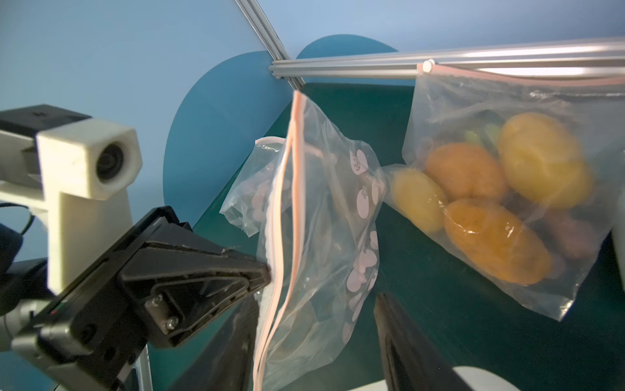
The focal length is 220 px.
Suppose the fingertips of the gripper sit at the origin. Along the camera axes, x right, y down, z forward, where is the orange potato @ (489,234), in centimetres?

[16.8, -0.8, 11.3]

